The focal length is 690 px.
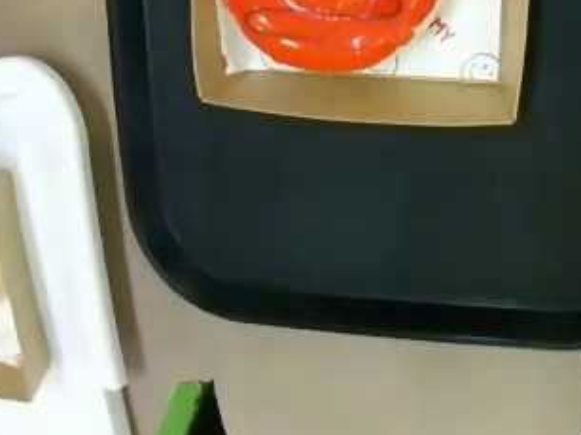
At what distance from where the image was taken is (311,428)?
353mm

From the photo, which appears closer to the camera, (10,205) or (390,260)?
(390,260)

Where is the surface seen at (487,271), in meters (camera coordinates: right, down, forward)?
(0.087, 0.024, 0.294)

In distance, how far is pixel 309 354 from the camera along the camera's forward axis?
34.0 centimetres

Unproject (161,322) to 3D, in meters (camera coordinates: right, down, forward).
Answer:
(-0.071, 0.057, 0.369)

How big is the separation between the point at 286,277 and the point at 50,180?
142 mm

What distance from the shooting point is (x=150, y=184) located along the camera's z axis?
1.117 feet

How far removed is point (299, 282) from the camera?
0.330 metres

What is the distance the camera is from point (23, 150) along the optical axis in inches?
14.35

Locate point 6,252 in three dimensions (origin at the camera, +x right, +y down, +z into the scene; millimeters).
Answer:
(-165, 21, 375)

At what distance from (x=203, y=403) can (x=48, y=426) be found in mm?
352

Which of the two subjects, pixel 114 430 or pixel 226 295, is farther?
pixel 114 430

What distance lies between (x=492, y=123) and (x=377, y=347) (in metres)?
0.125

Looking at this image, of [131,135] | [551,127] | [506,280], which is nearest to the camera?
[551,127]

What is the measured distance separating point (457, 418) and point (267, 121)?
170 millimetres

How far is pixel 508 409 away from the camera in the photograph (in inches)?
12.17

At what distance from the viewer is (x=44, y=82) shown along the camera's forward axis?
323 millimetres

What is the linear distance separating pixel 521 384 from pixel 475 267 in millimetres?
63

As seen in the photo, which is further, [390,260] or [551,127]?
[390,260]

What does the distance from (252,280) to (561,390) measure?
0.519 ft

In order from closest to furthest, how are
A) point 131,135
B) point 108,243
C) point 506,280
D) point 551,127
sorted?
point 551,127 → point 506,280 → point 131,135 → point 108,243

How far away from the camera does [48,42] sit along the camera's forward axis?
345mm

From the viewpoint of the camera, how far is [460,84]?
27.3 cm
